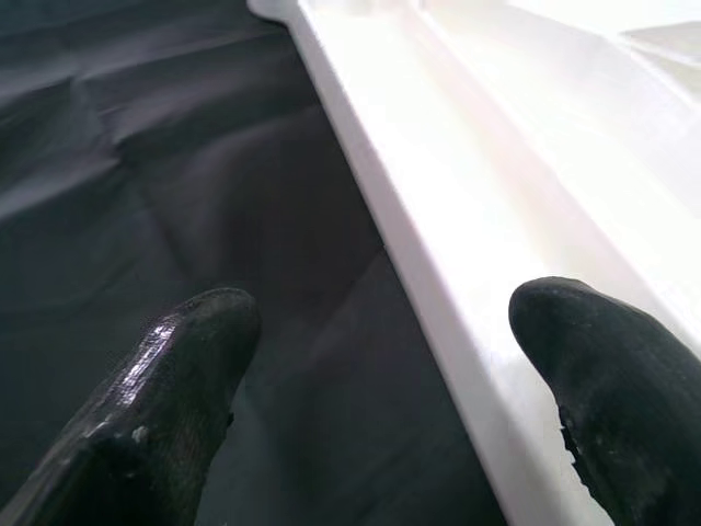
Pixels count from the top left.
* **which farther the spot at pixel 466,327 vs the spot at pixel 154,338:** The spot at pixel 466,327
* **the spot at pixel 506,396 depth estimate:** 11.5 cm
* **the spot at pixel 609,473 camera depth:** 6.7 cm
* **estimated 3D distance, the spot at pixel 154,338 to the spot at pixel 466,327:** 8.7 cm
